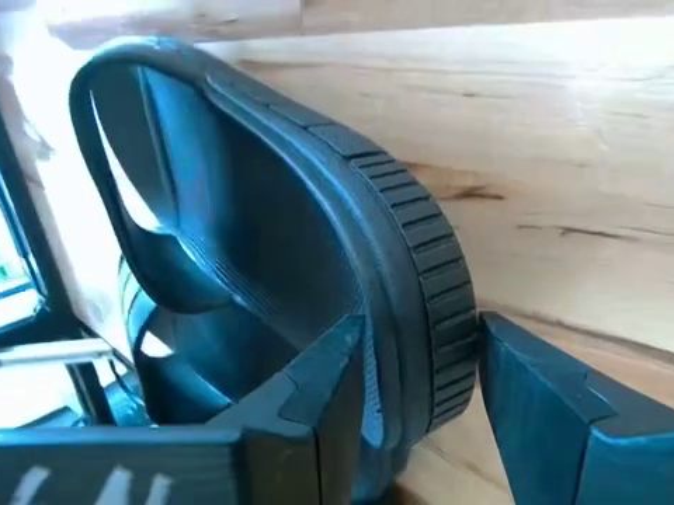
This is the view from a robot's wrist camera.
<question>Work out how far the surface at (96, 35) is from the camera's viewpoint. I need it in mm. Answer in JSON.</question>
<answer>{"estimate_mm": 317}</answer>
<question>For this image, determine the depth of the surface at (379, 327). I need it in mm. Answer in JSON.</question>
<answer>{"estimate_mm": 103}</answer>
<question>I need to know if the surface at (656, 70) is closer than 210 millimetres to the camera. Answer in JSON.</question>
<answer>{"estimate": true}</answer>
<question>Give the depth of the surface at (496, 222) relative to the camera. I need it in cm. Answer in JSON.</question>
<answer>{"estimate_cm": 15.2}</answer>
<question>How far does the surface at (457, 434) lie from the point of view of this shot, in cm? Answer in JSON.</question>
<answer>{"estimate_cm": 20.2}</answer>
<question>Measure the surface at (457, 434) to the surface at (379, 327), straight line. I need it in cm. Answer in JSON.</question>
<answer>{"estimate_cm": 12.7}</answer>
